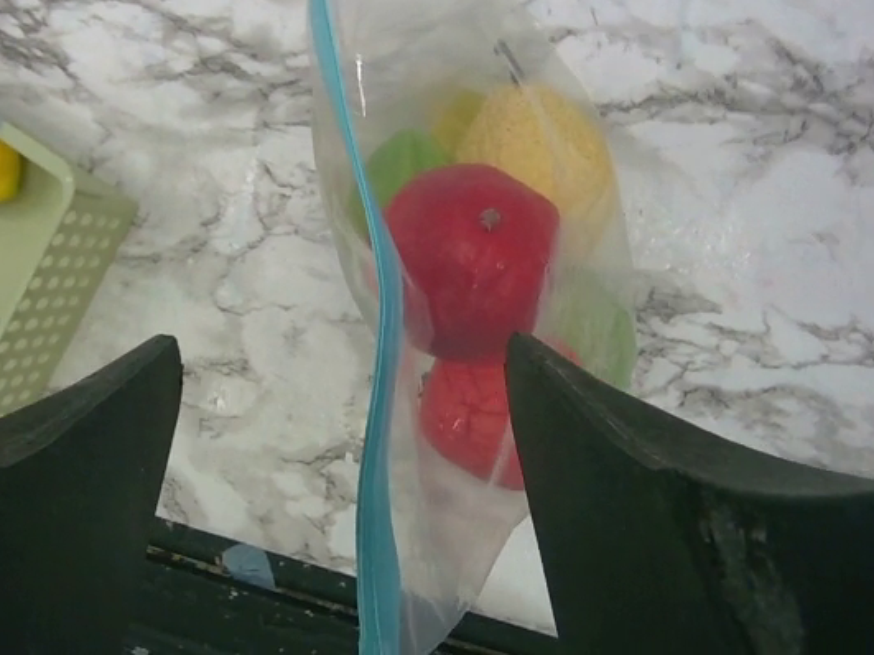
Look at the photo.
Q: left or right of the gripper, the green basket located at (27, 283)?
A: Left
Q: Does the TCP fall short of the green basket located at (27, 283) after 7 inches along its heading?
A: Nope
